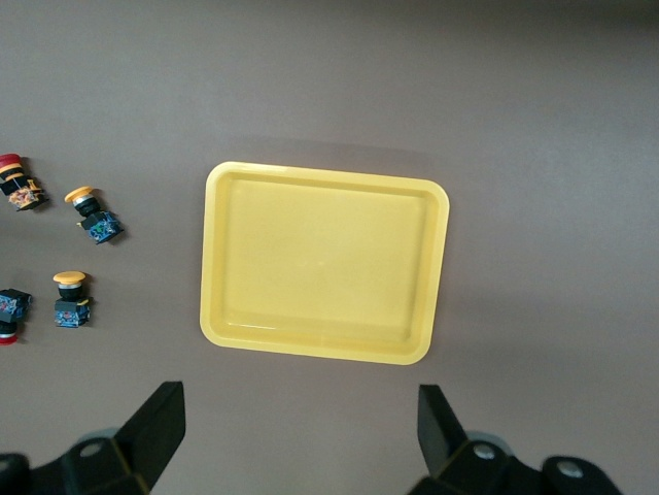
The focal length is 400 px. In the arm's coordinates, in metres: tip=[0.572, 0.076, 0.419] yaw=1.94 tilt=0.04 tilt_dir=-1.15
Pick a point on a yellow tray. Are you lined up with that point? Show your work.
Yellow tray: at (324, 264)
Spot straight below the gripper: (333, 255)
Gap right in the picture ≈ -0.013 m
Gap up in the picture ≈ -0.013 m
Picture right, in the arm's axes = (cos(yaw), sin(yaw)) = (cos(1.94), sin(1.94)) = (-0.361, 0.933)
Picture up, in the arm's axes = (-sin(yaw), cos(yaw)) = (-0.933, -0.361)
Move = gap right × picture right + gap up × picture up = -0.013 × (-0.361, 0.933) + (-0.013) × (-0.933, -0.361) = (0.017, -0.007) m
New position = tip + move = (0.572, 0.076) + (0.017, -0.007) = (0.589, 0.069) m
Length of the move = √(0.017² + (-0.007)²) = 0.018 m
Lined up (within 0.02 m)? 0.018 < 0.02, so yes
